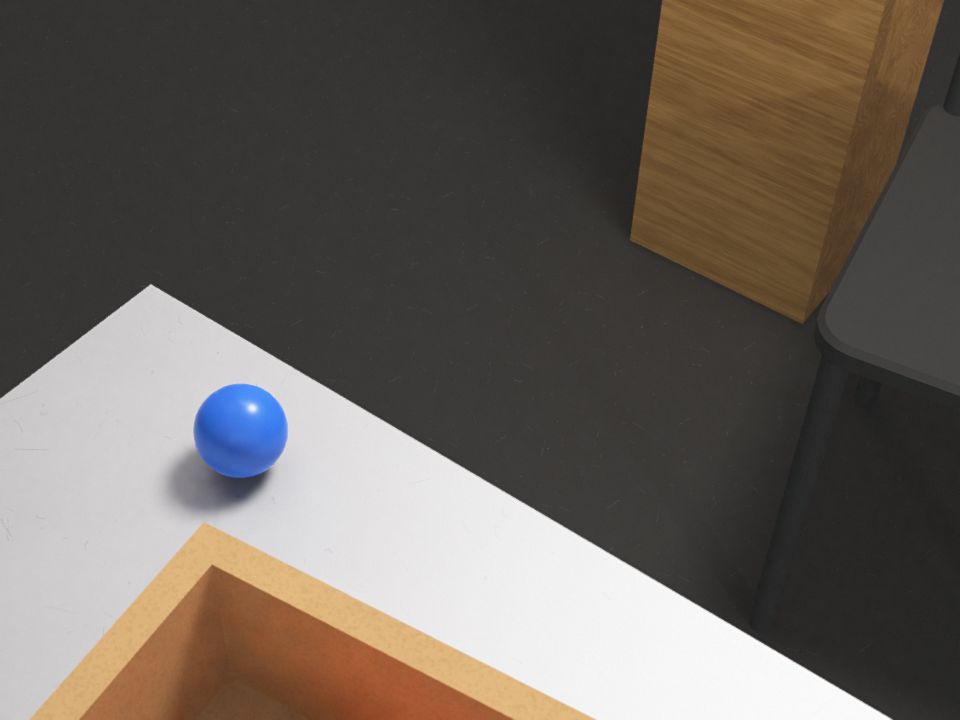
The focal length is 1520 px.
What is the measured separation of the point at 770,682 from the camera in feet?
1.93

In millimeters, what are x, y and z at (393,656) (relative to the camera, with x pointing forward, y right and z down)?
(505, -29, 98)

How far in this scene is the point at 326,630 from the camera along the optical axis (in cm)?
51.7

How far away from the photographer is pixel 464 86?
2.37m

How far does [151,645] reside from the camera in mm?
511

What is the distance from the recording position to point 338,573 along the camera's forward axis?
0.62 metres

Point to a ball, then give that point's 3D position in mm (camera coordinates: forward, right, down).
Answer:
[240, 430], at (624, -98, 29)

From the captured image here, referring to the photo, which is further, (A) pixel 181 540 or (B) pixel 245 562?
(A) pixel 181 540

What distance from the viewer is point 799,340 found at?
2.01 m

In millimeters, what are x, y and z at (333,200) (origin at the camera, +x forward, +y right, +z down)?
(2174, -209, -228)

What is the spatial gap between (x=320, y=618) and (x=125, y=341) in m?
0.24

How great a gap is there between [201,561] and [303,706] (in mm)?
75

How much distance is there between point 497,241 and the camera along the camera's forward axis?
6.968 ft

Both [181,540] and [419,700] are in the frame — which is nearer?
[419,700]

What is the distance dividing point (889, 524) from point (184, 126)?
1.18 m

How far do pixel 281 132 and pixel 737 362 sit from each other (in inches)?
30.72

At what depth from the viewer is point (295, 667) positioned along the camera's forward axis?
0.55 meters

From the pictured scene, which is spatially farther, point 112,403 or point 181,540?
point 112,403
